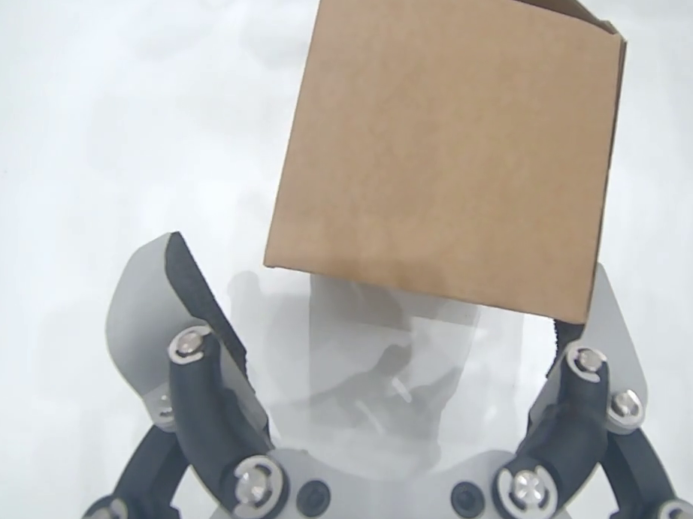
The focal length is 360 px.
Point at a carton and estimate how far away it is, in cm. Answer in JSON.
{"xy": [448, 156], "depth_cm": 8.1}
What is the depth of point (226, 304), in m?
0.15
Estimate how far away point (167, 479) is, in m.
0.07
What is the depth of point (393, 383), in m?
0.15
